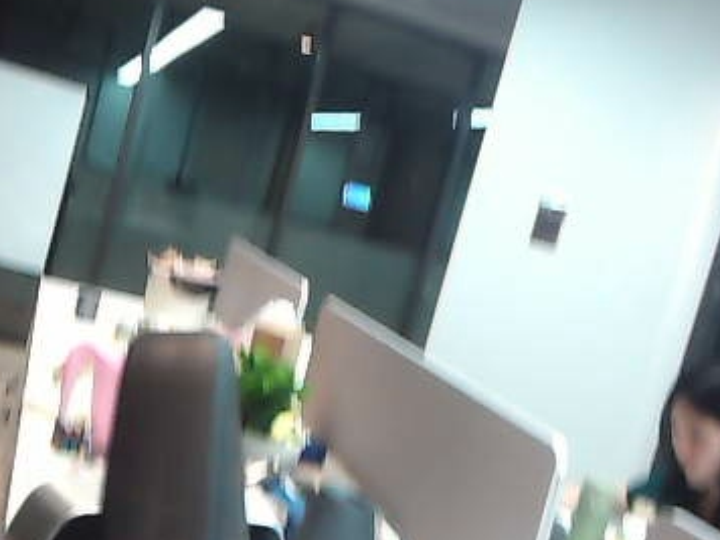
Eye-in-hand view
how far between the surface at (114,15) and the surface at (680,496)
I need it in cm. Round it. ~392 centimetres.
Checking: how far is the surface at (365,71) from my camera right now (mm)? ~5392 millimetres.
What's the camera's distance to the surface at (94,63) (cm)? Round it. ~486 centimetres.
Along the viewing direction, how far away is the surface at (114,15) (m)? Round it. ~4.88 metres.
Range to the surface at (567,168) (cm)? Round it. ~399 centimetres.
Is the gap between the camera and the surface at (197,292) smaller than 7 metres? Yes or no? Yes.
